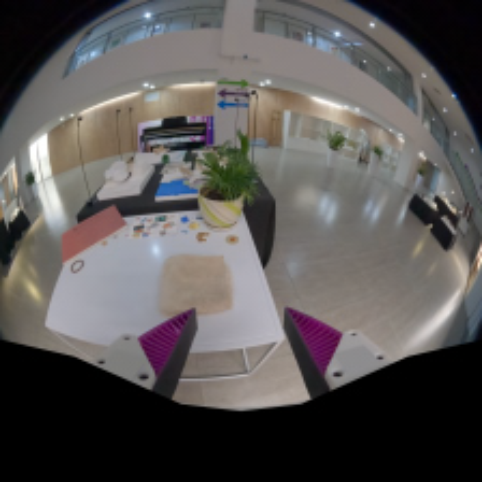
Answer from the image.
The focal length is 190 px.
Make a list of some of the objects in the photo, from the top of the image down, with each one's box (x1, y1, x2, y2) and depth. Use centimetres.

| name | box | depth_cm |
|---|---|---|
| potted green plant | [198, 131, 260, 230] | 61.8 |
| potted green plant | [327, 131, 346, 166] | 414.1 |
| white folded fabric | [103, 161, 129, 183] | 98.5 |
| small colorful piece | [226, 235, 239, 245] | 71.4 |
| beige cloth | [159, 254, 232, 316] | 51.9 |

